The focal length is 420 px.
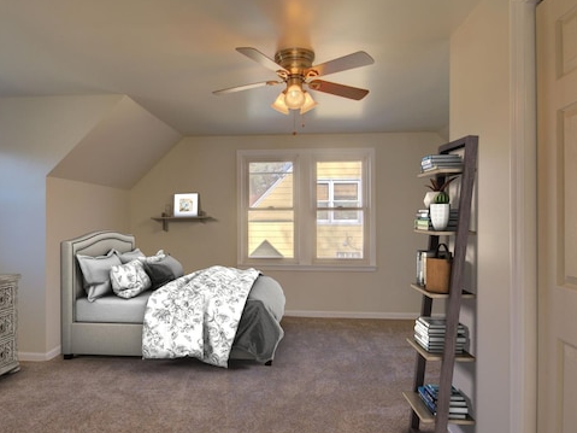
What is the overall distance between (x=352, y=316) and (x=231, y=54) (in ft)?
13.0

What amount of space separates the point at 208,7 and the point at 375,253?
4172mm

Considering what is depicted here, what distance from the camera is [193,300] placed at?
12.1 feet

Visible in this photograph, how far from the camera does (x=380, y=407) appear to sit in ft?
9.76

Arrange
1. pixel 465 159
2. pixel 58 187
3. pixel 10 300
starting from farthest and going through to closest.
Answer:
pixel 58 187 → pixel 10 300 → pixel 465 159

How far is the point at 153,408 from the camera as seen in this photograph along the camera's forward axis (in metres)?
2.88

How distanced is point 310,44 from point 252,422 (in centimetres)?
248

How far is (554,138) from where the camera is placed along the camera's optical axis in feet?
5.75

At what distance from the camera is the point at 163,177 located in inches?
234

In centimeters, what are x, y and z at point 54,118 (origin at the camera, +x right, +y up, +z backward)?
(-219, 91, -388)

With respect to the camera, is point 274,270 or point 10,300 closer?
point 10,300

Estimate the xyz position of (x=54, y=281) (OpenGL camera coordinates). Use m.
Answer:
(-2.24, -0.62, -3.95)

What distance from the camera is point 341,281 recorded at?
583cm

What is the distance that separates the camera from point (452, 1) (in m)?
2.30

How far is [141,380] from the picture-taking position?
3.37m

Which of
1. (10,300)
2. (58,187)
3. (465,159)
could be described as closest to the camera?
(465,159)

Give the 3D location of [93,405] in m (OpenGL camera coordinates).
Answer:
(-1.37, -1.32, -2.89)

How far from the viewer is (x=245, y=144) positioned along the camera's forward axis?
592 cm

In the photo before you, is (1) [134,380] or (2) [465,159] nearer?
(2) [465,159]

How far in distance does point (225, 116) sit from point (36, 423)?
3.40m

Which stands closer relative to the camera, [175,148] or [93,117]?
[93,117]

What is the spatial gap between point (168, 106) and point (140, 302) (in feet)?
6.50

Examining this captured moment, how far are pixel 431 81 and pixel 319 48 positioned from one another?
127cm
